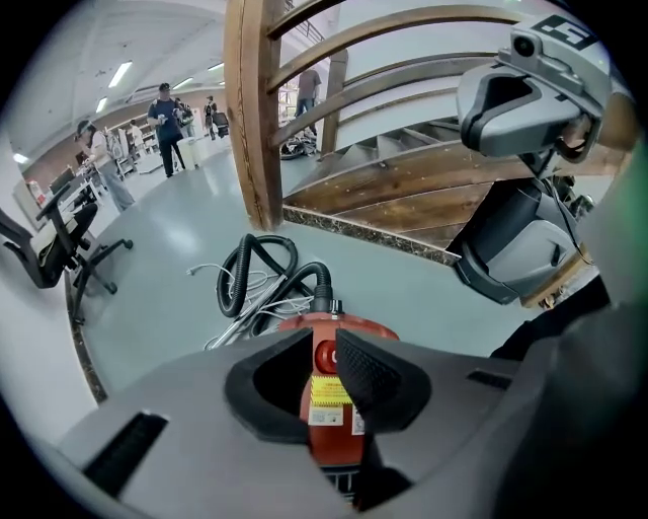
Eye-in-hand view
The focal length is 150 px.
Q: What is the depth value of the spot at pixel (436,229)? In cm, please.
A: 69.4 cm
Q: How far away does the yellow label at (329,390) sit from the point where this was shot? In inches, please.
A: 4.6 in
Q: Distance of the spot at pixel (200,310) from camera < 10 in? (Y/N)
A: N
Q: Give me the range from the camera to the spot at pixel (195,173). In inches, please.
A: 55.9 in
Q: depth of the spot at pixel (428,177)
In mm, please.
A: 538 mm
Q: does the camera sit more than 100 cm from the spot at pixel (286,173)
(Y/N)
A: Y
